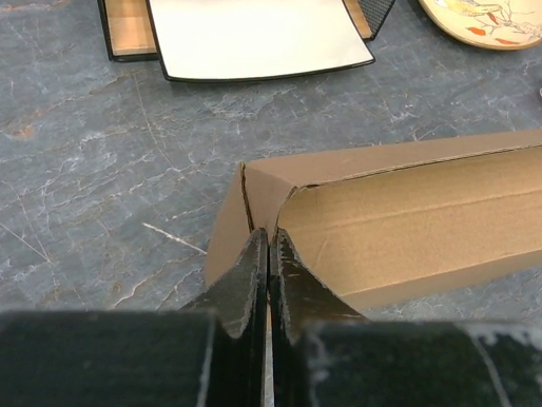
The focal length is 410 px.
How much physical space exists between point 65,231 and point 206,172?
0.412 feet

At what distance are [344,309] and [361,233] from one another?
10.0 centimetres

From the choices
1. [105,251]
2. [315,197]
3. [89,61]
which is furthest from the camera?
[89,61]

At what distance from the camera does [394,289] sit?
7.03 inches

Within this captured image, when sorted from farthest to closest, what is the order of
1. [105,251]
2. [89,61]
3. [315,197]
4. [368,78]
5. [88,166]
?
1. [368,78]
2. [89,61]
3. [88,166]
4. [105,251]
5. [315,197]

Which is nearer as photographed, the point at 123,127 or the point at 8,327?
the point at 8,327

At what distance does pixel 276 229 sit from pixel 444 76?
43.1cm

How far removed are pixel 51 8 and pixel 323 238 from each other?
0.407 m

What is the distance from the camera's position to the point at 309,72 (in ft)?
1.325

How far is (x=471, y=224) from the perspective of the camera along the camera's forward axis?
19.1cm

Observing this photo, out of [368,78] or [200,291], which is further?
[368,78]

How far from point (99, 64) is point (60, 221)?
16.4 centimetres

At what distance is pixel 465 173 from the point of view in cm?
20.0

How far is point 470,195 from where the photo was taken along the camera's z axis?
19.6cm

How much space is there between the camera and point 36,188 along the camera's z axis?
0.343 meters

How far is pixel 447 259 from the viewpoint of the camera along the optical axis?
7.21 inches

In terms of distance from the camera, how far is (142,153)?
14.68 inches

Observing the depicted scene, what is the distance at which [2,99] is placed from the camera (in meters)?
0.367

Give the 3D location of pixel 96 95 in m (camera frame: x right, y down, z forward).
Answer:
(-0.165, -0.102, 0.386)

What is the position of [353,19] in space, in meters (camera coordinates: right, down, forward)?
(0.096, -0.213, 0.467)

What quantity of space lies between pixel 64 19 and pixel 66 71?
0.066 metres

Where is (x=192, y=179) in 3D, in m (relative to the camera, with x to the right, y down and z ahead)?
(-0.070, -0.021, 0.372)

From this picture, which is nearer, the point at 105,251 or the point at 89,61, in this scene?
the point at 105,251
